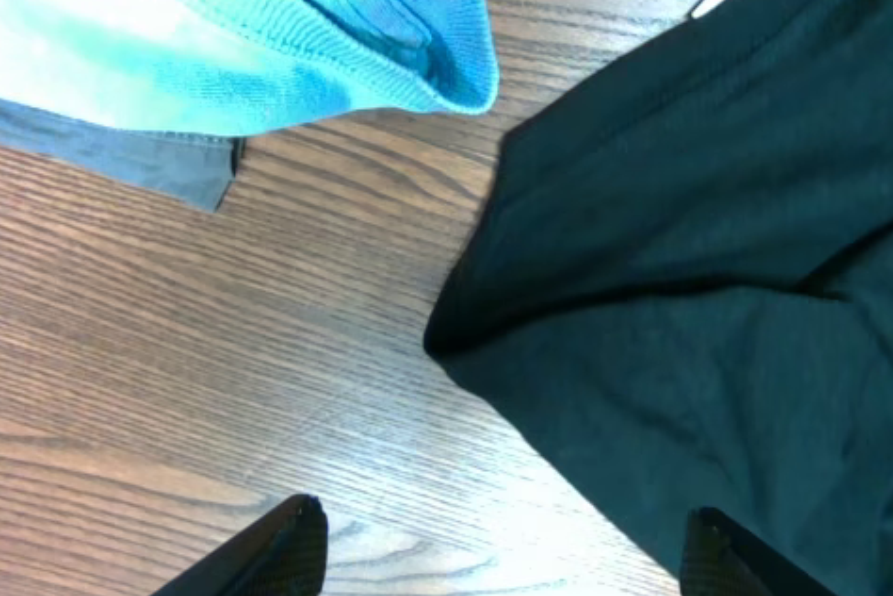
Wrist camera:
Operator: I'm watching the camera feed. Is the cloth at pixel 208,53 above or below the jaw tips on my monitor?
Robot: In the frame, the cloth at pixel 208,53 is above the jaw tips.
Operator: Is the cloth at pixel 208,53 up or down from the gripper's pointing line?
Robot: You'd move up.
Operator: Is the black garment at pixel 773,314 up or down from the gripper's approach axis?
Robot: The gripper should go down.
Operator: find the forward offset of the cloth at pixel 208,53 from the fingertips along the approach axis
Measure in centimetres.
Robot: About 6.0 cm along the axis.
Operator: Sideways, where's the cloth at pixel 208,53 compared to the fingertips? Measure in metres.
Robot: Roughly 0.059 m left.
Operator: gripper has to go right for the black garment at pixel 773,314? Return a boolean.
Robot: True
